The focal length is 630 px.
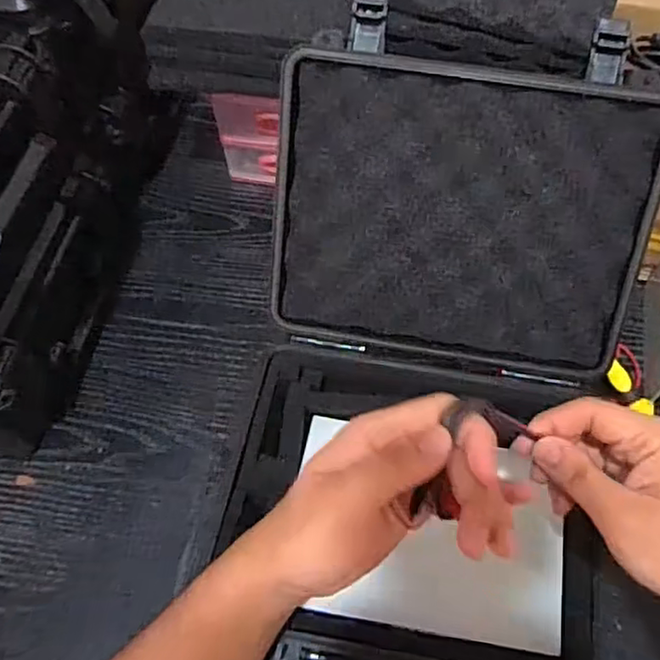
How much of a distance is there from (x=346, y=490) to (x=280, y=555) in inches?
1.97

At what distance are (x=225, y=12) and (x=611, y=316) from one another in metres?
0.425

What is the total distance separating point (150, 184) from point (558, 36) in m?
0.453

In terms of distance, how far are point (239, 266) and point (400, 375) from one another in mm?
256

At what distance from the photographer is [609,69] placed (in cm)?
43.7

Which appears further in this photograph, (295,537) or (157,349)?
(157,349)

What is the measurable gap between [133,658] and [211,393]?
0.915 ft

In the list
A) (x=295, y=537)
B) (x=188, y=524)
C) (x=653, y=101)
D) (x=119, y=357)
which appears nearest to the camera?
(x=295, y=537)

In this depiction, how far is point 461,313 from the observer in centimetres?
50.5

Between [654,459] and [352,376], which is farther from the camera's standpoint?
[352,376]

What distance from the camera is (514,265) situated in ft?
1.582

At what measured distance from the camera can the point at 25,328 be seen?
1.811ft

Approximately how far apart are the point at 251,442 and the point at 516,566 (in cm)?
22.1

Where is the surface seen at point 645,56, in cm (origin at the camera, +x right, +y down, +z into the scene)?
(29.0, -25.1, 56.3)

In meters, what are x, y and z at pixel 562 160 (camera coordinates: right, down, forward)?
(0.167, -0.122, 0.444)

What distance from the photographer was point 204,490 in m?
0.568

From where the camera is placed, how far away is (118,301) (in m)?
0.664

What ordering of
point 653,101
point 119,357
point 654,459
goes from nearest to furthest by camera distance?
point 654,459, point 653,101, point 119,357

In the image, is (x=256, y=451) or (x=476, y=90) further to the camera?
(x=256, y=451)

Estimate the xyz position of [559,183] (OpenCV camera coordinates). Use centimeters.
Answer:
(16.7, -10.7, 45.1)

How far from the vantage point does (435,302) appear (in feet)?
1.663

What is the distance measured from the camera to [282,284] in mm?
519

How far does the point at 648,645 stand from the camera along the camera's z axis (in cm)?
47.9
